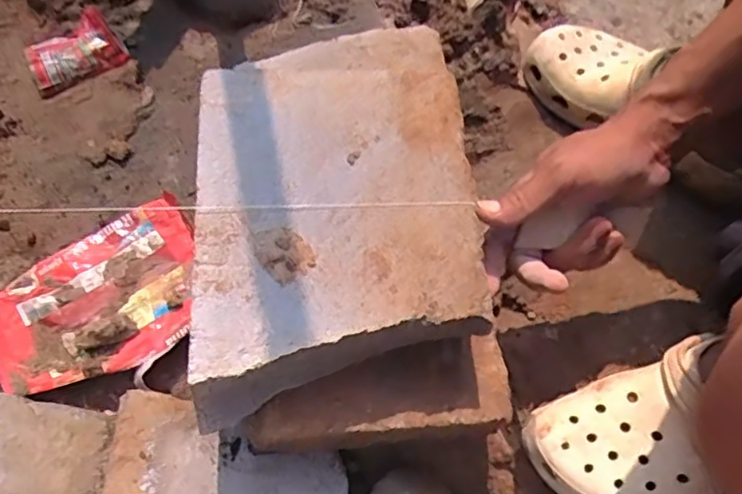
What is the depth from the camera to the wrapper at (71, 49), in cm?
66.8
